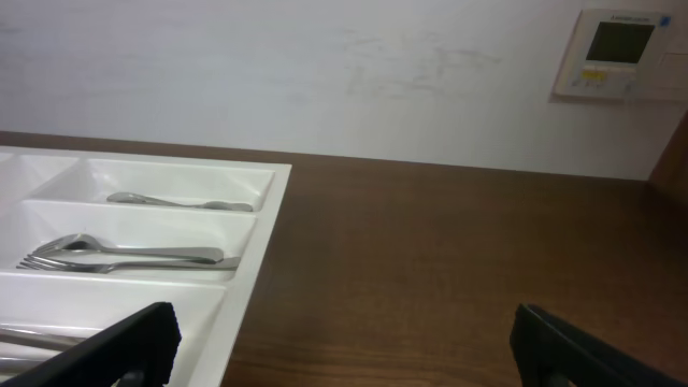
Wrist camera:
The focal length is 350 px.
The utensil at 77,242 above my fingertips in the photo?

yes

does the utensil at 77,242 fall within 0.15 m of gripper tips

no

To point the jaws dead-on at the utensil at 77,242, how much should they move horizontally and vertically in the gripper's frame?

0.267 m left / 0.120 m down

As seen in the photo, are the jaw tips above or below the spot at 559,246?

below

